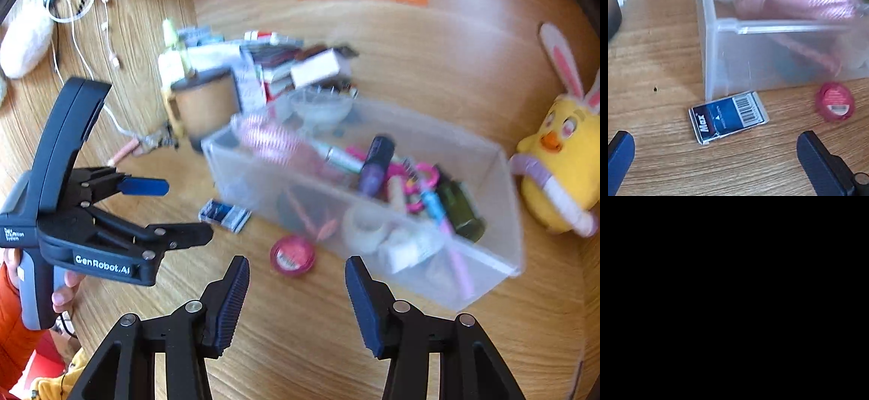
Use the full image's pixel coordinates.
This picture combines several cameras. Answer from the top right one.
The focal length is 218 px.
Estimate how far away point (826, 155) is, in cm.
8.1
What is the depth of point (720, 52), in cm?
11.5
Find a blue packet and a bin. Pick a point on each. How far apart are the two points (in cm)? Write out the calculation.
Blue packet: pixel (729, 118), depth: about 14.7 cm
Bin: pixel (819, 28), depth: about 10.9 cm
Offset in the image plane: about 7.3 cm
Depth offset = 14.7 - 10.9 = 3.8 cm
Total distance = sqrt(offset in the image plane^2 + depth offset^2) = sqrt(7.3^2 + 3.8^2) = 8.2 cm
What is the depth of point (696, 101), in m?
0.162
